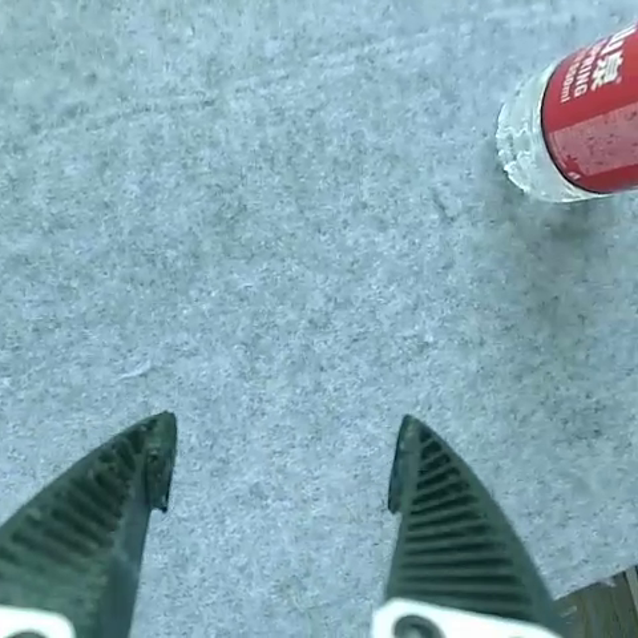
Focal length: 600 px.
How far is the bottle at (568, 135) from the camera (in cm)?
24.4
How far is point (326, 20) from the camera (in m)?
0.268
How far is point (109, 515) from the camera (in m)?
0.093
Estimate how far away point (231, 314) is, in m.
0.269
